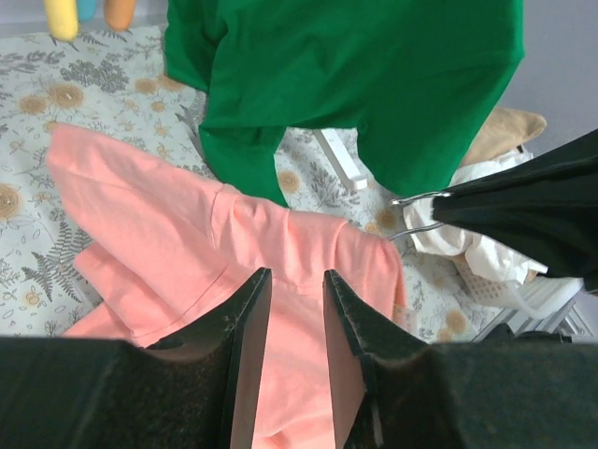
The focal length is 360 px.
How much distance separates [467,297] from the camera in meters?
0.626

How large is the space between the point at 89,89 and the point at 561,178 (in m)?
0.566

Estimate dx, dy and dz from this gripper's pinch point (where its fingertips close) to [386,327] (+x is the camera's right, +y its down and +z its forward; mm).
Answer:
(24, 5, -63)

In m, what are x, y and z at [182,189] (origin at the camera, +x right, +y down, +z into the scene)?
(-0.088, -0.030, 0.267)

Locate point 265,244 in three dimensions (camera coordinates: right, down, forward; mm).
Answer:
(-26, 11, 261)

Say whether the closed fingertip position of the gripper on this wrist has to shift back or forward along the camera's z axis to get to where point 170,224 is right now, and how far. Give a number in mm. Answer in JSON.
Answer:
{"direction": "forward", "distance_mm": 141}

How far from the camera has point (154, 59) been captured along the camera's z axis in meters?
0.567

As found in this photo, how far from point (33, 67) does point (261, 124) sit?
1.038 ft

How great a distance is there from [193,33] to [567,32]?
1.983 feet

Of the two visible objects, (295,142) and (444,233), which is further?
(295,142)

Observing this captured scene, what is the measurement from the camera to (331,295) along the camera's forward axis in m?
0.113

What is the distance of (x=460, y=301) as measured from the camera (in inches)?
24.25

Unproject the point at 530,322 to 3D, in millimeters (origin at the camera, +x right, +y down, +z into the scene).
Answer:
(420, 170, 660)

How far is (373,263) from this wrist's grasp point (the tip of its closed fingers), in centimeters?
10.6

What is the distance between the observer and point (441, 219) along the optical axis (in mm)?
191

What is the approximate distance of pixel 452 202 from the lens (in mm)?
185

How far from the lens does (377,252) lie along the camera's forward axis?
0.239 meters

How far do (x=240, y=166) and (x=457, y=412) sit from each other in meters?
0.514

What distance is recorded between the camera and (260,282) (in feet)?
0.404

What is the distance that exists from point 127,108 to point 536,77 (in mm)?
688

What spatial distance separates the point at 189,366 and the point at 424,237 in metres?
0.529

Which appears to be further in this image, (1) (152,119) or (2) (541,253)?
(1) (152,119)

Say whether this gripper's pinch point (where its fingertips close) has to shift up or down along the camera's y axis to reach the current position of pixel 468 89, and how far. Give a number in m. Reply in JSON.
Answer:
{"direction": "up", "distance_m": 0.151}

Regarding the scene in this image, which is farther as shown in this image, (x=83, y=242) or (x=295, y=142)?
(x=295, y=142)

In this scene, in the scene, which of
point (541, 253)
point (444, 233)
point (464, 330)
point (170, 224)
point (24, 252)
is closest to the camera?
point (541, 253)

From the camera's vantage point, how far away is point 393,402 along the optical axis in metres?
0.049

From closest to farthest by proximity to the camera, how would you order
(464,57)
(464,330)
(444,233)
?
(464,57)
(444,233)
(464,330)
